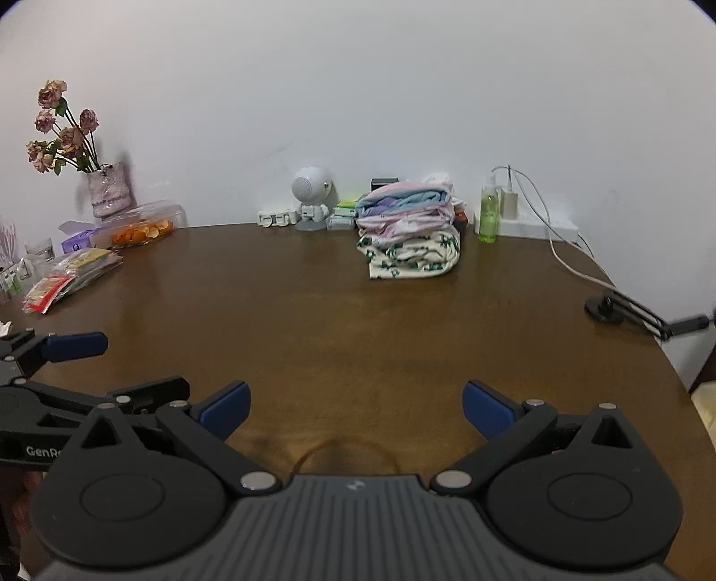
Roughly how far is the green bottle at pixel (489, 213) from the black stand at pixel (627, 311) in the actual scene in metres?
=> Straight line: 0.310 m.
Looking at this photo, is the black stand at pixel (627, 311) farther from the camera than pixel (242, 256)?
=> nope
Please tell me the depth of pixel (331, 447) as seen from the camera. Report lengths in metres.
=> Somewhere near 0.236 m.
What's the straight distance from pixel (220, 80) over to pixel (388, 188) in metres?
=> They're about 0.555 m apart.
Which is at a greater distance from the camera, pixel (464, 465) or the green bottle at pixel (489, 213)?
=> That would be the green bottle at pixel (489, 213).
Estimate how far pixel (597, 72) lies from pixel (464, 465) in the physical scene. Report lengths in metres.
=> Straight line: 0.775 m.
I need to know which is nearer the camera, pixel (220, 80) or pixel (388, 188).
=> Pixel (388, 188), by the look of it.
